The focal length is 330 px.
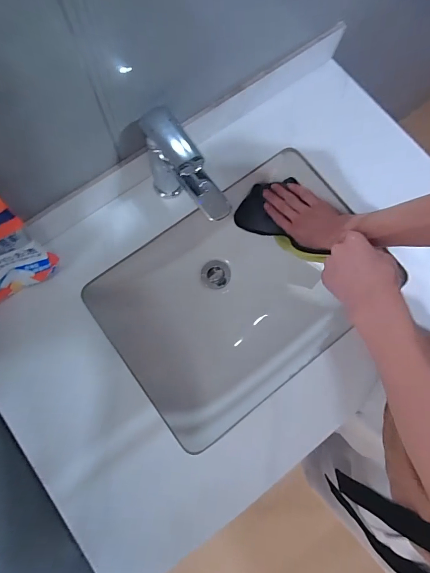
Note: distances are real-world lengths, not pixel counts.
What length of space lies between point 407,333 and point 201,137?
0.429 metres

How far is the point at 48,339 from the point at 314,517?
1.305m

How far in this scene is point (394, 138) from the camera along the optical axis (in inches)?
23.84

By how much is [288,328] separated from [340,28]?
0.525m

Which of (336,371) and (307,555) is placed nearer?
(336,371)

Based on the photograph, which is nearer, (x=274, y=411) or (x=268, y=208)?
(x=274, y=411)

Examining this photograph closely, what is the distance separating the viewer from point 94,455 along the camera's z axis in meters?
0.449

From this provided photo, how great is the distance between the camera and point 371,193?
0.659m

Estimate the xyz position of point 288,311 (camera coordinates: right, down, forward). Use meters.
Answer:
(0.136, 0.045, 0.621)

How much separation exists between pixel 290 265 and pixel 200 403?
31.0 cm

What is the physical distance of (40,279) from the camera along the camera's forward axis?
48.2cm

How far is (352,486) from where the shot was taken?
1.552 feet

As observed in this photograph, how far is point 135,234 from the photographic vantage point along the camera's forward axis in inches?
20.51

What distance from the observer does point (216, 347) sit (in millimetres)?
603

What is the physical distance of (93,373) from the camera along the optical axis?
0.479m

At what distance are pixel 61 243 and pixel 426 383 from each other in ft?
1.679

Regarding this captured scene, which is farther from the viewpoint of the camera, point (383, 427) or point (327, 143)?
point (327, 143)

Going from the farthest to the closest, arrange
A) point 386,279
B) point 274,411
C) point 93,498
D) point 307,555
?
point 307,555, point 274,411, point 93,498, point 386,279

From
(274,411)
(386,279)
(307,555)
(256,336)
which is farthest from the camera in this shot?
(307,555)

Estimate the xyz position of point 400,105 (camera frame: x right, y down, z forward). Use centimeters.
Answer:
(95.8, -93.7, 171.7)

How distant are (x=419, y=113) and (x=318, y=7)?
4.667 ft

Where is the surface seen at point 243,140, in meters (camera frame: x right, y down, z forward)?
(0.050, -0.262, 0.587)

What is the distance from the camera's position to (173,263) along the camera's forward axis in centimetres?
64.6
